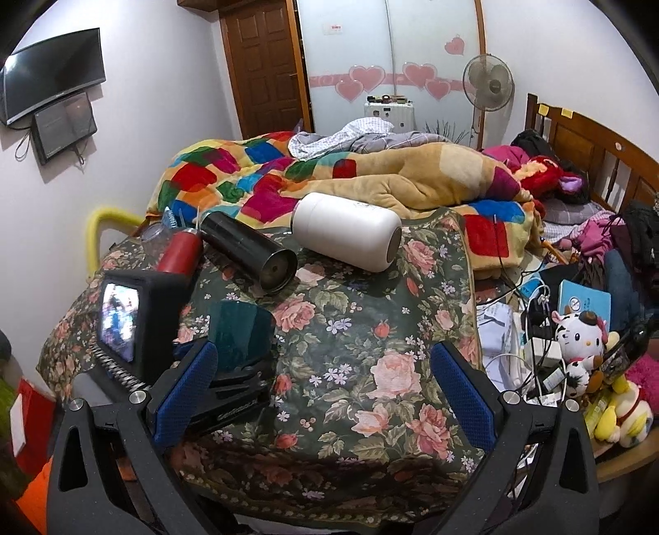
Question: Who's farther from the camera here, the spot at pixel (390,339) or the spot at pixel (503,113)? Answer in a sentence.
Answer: Checking the spot at pixel (390,339) against the spot at pixel (503,113), the farther from the camera turns out to be the spot at pixel (503,113).

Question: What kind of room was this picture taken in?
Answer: A cluttered bedroom

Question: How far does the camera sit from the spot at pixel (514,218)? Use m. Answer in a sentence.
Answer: Seen from the camera, the spot at pixel (514,218) lies at a depth of 0.499 metres.

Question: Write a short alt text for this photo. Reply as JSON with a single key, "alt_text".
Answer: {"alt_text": "Two black gripper arms with blue pads reach toward cups and bottles on a flower-patterned cloth in a cluttered bedroom."}

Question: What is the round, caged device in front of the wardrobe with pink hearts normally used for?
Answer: Blowing air to cool people

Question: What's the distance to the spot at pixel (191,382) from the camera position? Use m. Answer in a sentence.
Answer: Along the camera's viewing axis, the spot at pixel (191,382) is 0.086 metres out.

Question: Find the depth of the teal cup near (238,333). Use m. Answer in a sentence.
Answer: The camera sees the teal cup near (238,333) at a depth of 0.228 metres.

